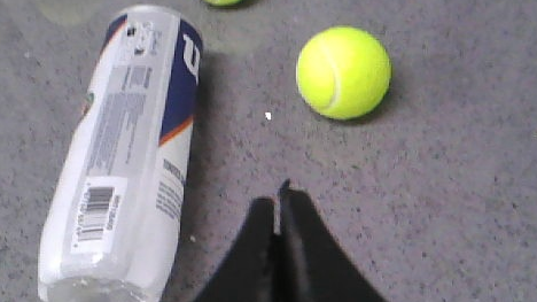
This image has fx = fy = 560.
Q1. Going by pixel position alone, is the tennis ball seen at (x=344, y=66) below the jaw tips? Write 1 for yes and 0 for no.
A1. 0

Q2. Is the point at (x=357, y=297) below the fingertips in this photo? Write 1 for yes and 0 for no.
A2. 1

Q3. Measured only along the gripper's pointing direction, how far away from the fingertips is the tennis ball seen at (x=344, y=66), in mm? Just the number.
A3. 262

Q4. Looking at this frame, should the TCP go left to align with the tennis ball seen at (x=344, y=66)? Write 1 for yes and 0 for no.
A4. 0

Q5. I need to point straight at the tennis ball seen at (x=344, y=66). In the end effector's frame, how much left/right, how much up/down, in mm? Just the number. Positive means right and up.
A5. 45, -52

